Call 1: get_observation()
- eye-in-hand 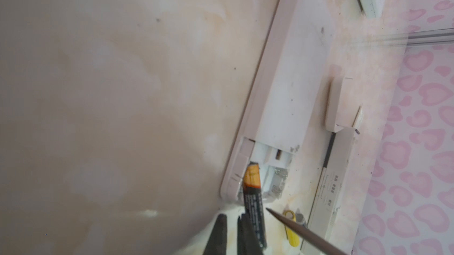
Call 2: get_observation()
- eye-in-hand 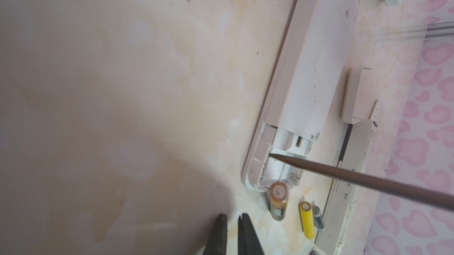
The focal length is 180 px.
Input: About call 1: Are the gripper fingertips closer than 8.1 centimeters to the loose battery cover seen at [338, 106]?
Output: No.
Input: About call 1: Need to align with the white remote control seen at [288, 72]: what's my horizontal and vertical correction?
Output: 3.2 centimeters right / 6.6 centimeters up.
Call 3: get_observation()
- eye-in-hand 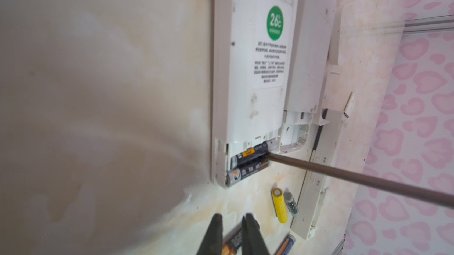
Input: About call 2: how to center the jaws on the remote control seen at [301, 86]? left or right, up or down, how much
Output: 3.8 centimeters right / 6.1 centimeters up.
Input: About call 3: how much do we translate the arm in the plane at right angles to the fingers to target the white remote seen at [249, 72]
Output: 1.0 centimeters right / 6.8 centimeters up.
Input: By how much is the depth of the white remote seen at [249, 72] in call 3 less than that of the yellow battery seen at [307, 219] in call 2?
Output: 7.4 centimeters.
